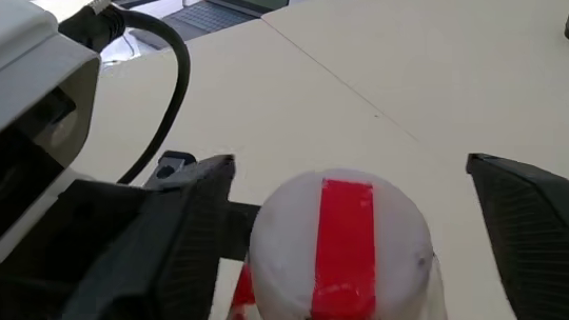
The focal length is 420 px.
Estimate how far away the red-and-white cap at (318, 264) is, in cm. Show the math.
Real size ≈ 3.6 cm
Edge pixels: (250, 251), (426, 285)
Apparent size = √((426 - 250)² + (285 - 251)²) = 179 px
Distance = focal length · real size / apparent size = 420 · 3.6 / 179 = 8.4 cm
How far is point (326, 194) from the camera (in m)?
0.091
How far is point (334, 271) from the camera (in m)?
0.077
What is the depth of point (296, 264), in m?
0.078
